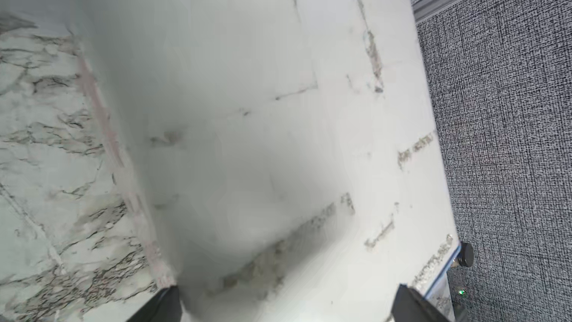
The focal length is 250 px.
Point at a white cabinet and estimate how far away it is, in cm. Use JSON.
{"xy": [266, 83], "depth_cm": 9.6}
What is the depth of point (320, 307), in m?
0.106
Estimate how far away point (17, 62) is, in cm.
22.1
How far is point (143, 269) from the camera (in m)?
0.262
